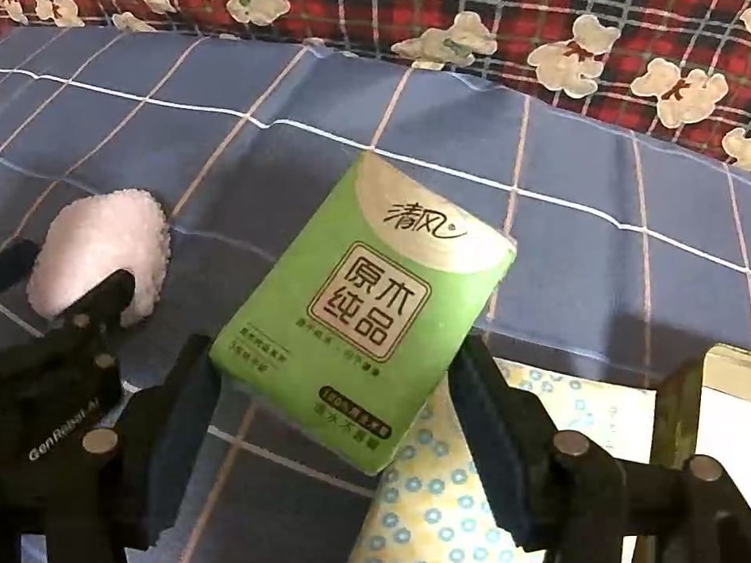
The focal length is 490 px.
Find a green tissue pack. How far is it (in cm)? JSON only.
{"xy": [355, 325], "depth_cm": 10.7}
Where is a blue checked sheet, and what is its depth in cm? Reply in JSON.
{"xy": [654, 254], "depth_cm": 24.3}
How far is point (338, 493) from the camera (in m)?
0.174
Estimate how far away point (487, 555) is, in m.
0.113
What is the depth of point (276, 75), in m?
0.341
